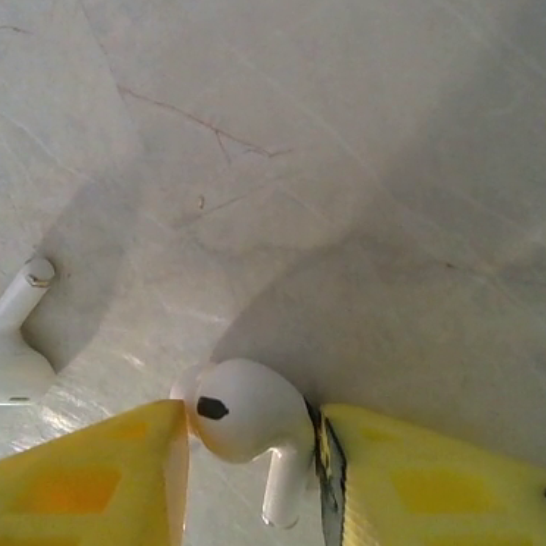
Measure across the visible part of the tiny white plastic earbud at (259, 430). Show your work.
Real size ~ 2.5 cm
Endpoints: (207, 367), (304, 483)
Size in the image = sqrt((304 - 207)**2 + (483 - 367)**2) = 151 px
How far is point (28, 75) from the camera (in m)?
0.095
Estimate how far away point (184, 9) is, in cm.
8.0
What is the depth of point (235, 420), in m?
0.084
